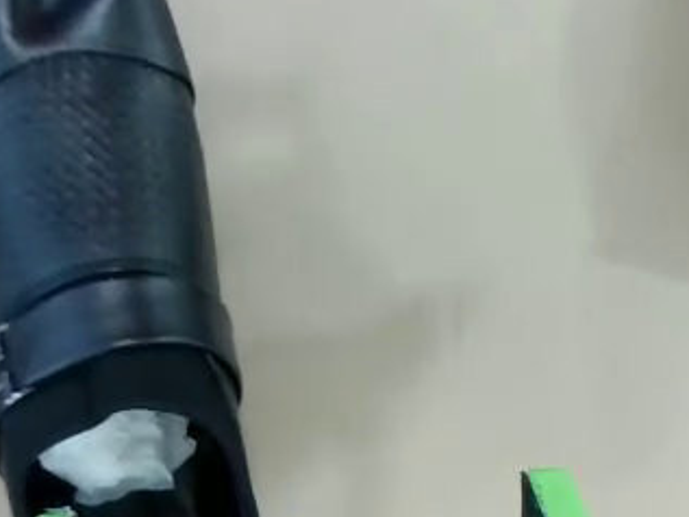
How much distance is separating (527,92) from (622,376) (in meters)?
0.138

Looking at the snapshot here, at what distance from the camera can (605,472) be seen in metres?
0.353

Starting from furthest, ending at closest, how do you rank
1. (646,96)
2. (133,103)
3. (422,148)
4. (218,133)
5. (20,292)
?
(646,96)
(422,148)
(218,133)
(133,103)
(20,292)

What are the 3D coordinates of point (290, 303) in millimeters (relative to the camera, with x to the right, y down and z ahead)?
(-21, 17, 303)

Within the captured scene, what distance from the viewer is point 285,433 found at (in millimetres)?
308

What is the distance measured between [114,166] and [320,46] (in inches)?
4.18

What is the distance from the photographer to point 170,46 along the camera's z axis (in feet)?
0.812

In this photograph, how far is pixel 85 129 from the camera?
22.5cm

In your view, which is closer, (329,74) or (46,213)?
(46,213)

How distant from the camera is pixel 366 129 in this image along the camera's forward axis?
0.303 meters

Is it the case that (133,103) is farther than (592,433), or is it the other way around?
(592,433)

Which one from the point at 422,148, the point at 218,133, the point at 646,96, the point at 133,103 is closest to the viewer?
the point at 133,103

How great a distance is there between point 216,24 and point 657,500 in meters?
0.305

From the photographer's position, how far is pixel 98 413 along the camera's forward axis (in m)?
0.196

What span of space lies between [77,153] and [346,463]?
6.70 inches

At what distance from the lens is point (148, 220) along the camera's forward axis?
22.3 cm

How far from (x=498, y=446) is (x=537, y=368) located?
38 mm

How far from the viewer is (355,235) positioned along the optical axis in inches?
12.07

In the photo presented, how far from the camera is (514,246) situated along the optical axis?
0.325 meters

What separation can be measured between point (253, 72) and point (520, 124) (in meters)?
0.113

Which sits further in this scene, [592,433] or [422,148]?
[592,433]

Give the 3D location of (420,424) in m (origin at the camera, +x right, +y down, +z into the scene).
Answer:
(0.032, 0.069, 0.324)

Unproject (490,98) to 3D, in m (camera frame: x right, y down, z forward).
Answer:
(0.060, -0.065, 0.315)
